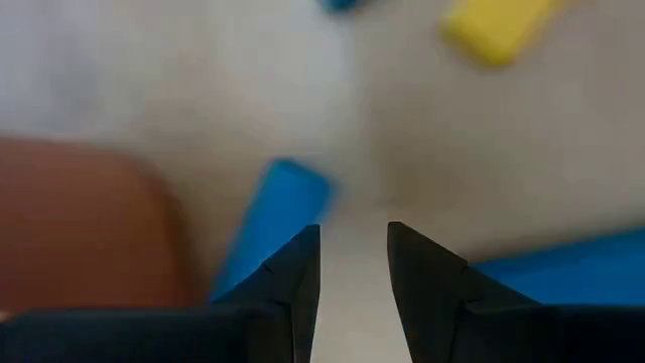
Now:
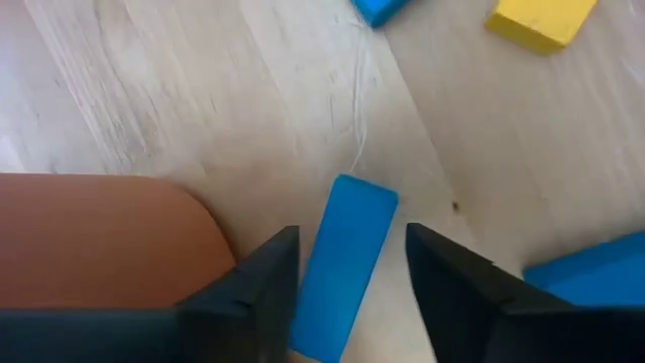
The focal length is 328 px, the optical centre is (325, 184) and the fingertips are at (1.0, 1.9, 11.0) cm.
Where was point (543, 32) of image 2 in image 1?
[490, 40]
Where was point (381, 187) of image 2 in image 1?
[319, 176]
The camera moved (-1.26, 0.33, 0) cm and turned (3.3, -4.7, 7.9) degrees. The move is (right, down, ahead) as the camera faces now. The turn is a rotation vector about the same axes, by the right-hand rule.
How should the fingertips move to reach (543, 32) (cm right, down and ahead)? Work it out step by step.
In image 1: (490, 40)
Lens distortion: small
Without the rotation = (490, 40) rotated by (-3.3, 4.7, -7.9) degrees = (499, 33)
Disparity in x = 499 − 543 = -44 px
Pixels from centre = 499 − 325 = 174 px
Depth = (focal length × move right − pixels from centre × move ahead) / disparity = (328 × (-1.26) − 174 × 0) / (-44) = (-413.28 − 0) / (-44) = -413.28 / (-44) = 9.4 cm
Right of the camera ≈ 6.4 cm
Down from the camera ≈ -4.4 cm
Offset = (right, down, depth) − fingertips = (6.4, -4.4, 9.4) − (1.0, 1.9, 11.0) = (5.4, -6.3, -1.6) cm
Would closing now pinch that exact spot? no
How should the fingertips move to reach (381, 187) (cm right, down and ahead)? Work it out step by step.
In image 1: (319, 176)
Lens distortion: small
Without the rotation = (319, 176) rotated by (-3.3, 4.7, -7.9) degrees = (346, 194)
Disparity in x = 346 − 381 = -35 px
Pixels from centre = 346 − 325 = 21 px
Depth = (focal length × move right − pixels from centre × move ahead) / disparity = (328 × (-1.26) − 21 × 0) / (-35) = (-413.28 − 0) / (-35) = -413.28 / (-35) = 11.8 cm
Right of the camera = (x − centre x) × depth / focal length = (381 − 325) × 11.8 / 328 = 2.0 cm
Down from the camera = (y − centre y) × depth / focal length = (187 − 184) × 11.8 / 328 = 0.1 cm
Offset = (right, down, depth) − fingertips = (2.0, 0.1, 11.8) − (1.0, 1.9, 11.0) = (1.0, -1.8, 0.8) cm
Would closing now pinch that exact spot? maybe
